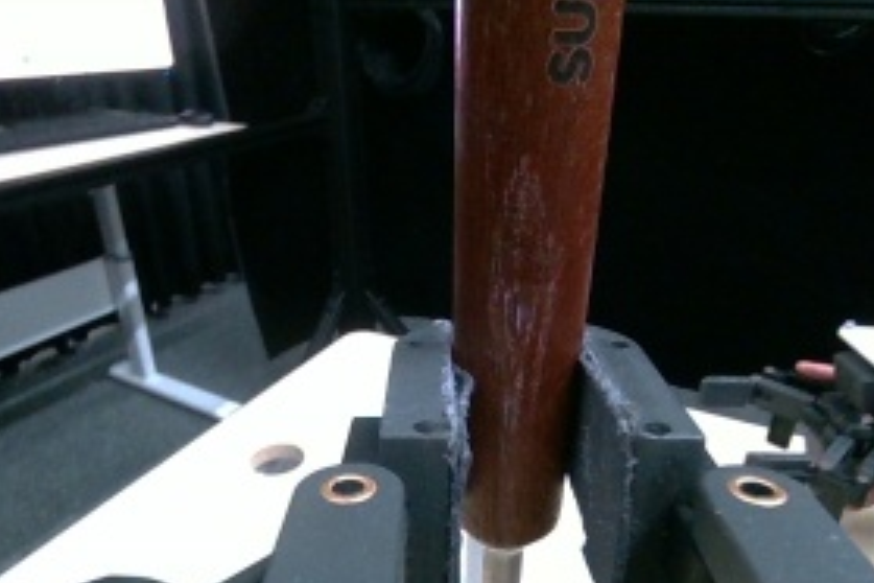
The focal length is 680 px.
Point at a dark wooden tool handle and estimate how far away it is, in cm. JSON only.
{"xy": [540, 10], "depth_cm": 7.1}
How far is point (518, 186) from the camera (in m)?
0.08
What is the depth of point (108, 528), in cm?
53.7
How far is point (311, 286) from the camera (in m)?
1.89
